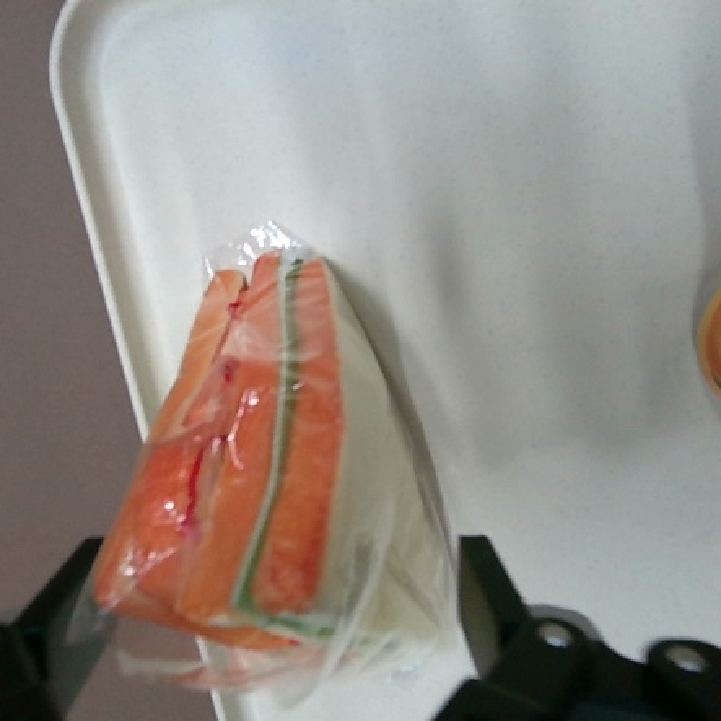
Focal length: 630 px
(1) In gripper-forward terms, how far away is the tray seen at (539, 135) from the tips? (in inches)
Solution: Roughly 1.4 inches ahead of the tips.
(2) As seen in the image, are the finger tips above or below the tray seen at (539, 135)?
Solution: In the image, the finger tips are below the tray seen at (539, 135).
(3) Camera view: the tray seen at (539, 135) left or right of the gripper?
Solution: Right, as far as I can tell.
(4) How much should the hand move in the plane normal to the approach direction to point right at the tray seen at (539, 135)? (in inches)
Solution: The gripper should go 2.7 inches right and 4.1 inches up.
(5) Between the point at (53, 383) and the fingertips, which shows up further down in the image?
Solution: The fingertips are further down in the image.
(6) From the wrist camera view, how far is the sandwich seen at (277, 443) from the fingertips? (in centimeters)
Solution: It measures 4.1 centimeters.
